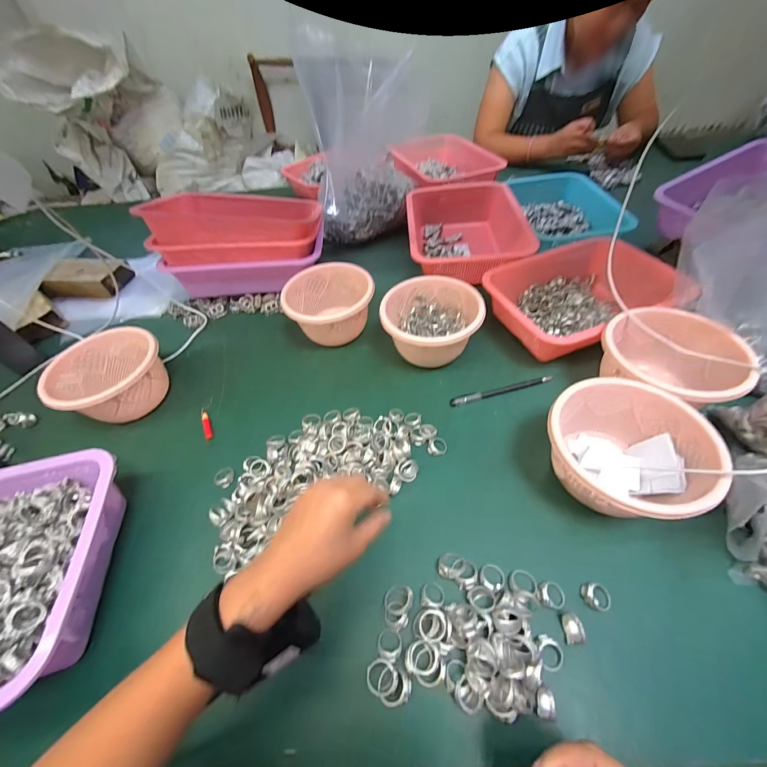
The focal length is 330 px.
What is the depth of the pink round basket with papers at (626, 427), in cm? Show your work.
Edge pixels: (550, 450), (729, 452)
Physical span across the view ≈ 19.3 cm
Span in pixels = √((729 − 550)² + (452 − 450)²) = 179 px
Depth = focal length × physical span ÷ span in pixels = 330 × 19.3 ÷ 179 = 35.6 cm
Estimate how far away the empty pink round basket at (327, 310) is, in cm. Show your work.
Edge pixels: (280, 294), (374, 294)
Physical span across the view ≈ 16.0 cm
Span in pixels = 374 − 280 = 94 px
Depth = focal length × physical span ÷ span in pixels = 330 × 16.0 ÷ 94 = 56.2 cm
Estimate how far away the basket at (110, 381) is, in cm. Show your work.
Edge pixels: (38, 378), (169, 378)
Physical span across the view ≈ 19.9 cm
Span in pixels = 169 − 38 = 131 px
Depth = focal length × physical span ÷ span in pixels = 330 × 19.9 ÷ 131 = 50.1 cm
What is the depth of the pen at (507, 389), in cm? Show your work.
Edge pixels: (449, 403), (551, 377)
Physical span across the view ≈ 15.1 cm
Span in pixels = √((551 − 449)² + (403 − 377)²) = 105 px
Depth = focal length × physical span ÷ span in pixels = 330 × 15.1 ÷ 105 = 47.5 cm
